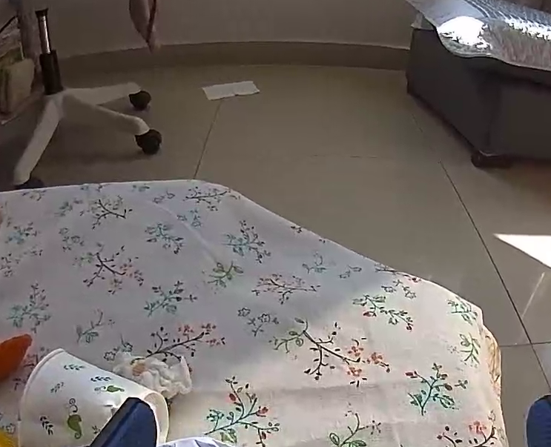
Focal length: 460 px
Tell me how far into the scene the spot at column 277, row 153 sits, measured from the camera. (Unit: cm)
about 109.2 centimetres
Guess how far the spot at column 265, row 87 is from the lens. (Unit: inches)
about 57.7 inches
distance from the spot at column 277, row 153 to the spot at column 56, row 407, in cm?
about 91.9 centimetres
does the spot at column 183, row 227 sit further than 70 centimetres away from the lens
no
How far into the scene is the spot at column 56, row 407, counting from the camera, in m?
about 0.221 metres
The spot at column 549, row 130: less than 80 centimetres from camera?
no
